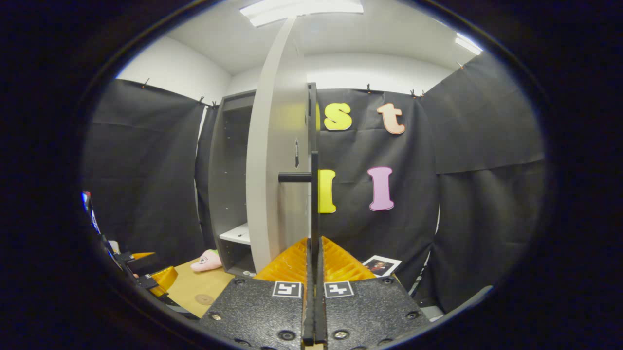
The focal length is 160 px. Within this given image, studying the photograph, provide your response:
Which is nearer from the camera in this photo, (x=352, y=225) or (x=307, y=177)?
(x=307, y=177)

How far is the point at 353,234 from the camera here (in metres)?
0.756

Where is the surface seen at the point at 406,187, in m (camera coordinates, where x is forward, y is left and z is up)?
(0.747, -0.514, -0.053)

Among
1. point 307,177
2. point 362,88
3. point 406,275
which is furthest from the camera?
point 362,88

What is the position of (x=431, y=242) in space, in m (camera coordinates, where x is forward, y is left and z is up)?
(0.679, -0.734, -0.445)

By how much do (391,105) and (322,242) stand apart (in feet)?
3.404

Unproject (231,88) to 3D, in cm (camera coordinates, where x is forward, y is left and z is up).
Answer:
(97.9, 68.2, 87.0)

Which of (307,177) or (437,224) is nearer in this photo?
(307,177)

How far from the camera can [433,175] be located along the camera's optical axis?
73.2 cm

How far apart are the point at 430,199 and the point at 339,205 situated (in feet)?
1.789

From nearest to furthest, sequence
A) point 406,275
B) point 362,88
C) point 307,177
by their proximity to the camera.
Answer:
point 307,177, point 406,275, point 362,88

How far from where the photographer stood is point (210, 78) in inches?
30.64

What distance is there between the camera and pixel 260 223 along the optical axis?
10.8 cm

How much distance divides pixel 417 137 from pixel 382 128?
24.4cm

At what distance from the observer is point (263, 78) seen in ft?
0.376

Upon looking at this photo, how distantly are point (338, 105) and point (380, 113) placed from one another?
0.268m

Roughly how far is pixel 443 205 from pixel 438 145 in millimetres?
427

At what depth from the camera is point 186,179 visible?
2.450 feet

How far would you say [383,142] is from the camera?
78.9 centimetres

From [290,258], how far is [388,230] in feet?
2.611

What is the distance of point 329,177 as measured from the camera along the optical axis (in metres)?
0.813

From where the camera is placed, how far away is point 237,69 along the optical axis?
37.34 inches

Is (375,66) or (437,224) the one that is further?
(375,66)
